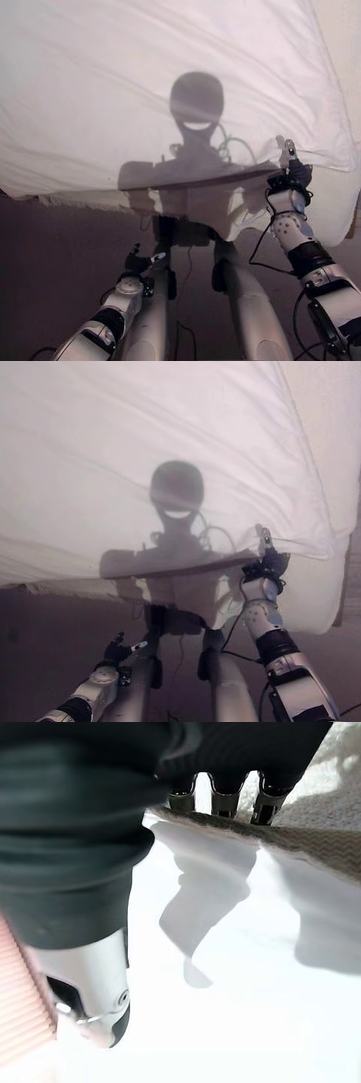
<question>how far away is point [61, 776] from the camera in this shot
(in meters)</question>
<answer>Approx. 0.044 m</answer>
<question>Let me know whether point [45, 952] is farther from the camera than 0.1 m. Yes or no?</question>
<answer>No</answer>
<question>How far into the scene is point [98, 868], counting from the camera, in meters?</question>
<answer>Approx. 0.055 m</answer>
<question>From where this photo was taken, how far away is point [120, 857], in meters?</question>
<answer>Approx. 0.057 m</answer>
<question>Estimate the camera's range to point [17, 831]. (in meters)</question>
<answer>Approx. 0.050 m</answer>
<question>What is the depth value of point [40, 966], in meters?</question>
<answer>Approx. 0.068 m</answer>
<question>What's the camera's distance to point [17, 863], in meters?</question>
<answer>Approx. 0.052 m</answer>
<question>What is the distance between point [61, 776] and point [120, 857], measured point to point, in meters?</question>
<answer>Approx. 0.019 m</answer>
